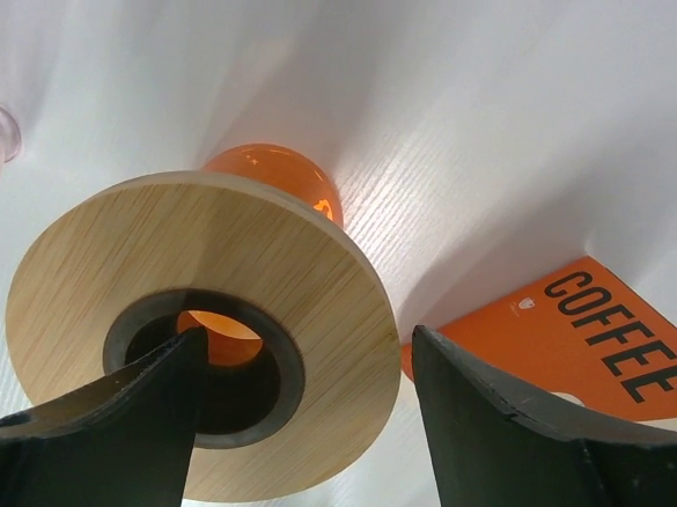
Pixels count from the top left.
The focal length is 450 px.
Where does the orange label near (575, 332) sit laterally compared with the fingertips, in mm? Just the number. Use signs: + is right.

129

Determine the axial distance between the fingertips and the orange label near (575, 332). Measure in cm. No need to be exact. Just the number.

4

